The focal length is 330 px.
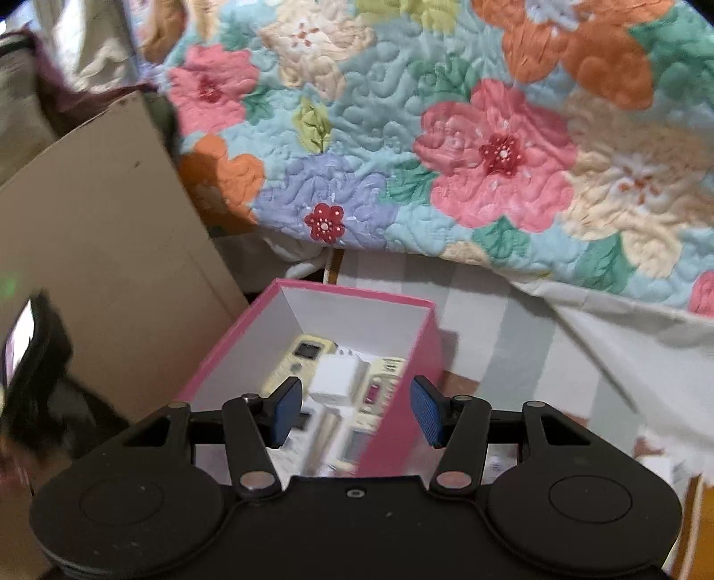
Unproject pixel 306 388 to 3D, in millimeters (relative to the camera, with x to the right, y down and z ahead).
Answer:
(-59, 92, 377)

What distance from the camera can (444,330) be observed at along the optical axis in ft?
1.25

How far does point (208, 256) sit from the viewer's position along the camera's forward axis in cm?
35.4

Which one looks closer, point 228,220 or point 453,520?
point 453,520

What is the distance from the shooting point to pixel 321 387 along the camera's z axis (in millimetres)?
359

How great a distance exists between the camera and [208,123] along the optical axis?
0.34 meters

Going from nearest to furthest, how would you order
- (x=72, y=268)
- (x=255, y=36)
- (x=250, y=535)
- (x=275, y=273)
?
(x=250, y=535), (x=72, y=268), (x=255, y=36), (x=275, y=273)

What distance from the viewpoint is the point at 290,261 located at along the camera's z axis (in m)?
0.47

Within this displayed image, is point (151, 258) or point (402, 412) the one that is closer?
point (402, 412)

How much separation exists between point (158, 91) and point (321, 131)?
30.1 centimetres

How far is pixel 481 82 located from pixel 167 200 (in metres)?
0.33

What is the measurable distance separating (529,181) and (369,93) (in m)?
0.17

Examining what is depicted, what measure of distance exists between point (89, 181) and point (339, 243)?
0.894ft

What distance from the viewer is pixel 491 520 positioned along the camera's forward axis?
0.04 meters

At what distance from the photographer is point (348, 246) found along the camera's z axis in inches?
13.74

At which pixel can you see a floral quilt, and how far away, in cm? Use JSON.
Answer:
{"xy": [446, 134], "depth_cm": 26.6}

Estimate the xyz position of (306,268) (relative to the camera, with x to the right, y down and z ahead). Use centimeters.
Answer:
(-7.2, -5.9, 46.9)

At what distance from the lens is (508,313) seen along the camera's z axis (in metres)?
0.35
